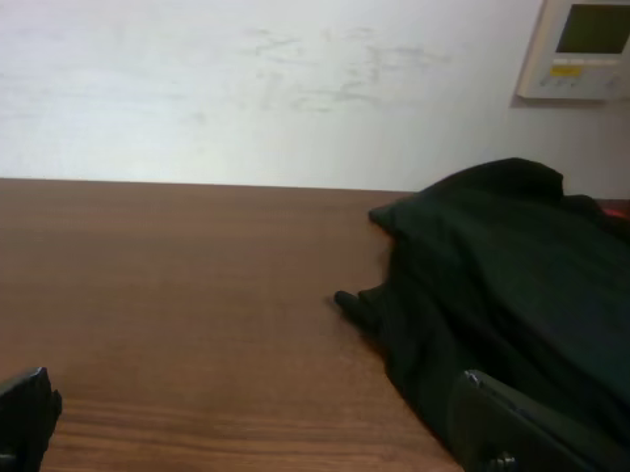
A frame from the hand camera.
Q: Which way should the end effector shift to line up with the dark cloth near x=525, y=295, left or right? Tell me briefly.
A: Hmm, right.
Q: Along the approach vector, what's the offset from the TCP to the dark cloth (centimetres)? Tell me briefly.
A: About 24.5 centimetres.
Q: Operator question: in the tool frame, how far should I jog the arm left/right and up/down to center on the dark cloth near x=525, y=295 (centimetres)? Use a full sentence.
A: It's 23.8 centimetres to the right and 13.1 centimetres down in the gripper's frame.
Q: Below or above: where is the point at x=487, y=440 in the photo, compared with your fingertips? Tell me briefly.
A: The point at x=487, y=440 appears below the fingertips in the photo.
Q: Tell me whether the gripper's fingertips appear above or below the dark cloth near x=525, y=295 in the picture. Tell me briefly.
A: In the picture, the gripper's fingertips are below the dark cloth near x=525, y=295.
